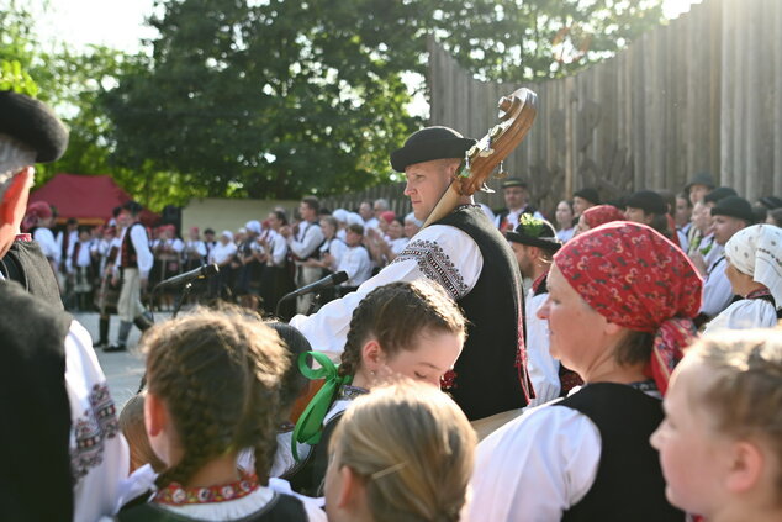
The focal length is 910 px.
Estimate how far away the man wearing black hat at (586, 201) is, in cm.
910.2
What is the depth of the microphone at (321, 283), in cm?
405.5
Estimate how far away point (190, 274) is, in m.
4.695
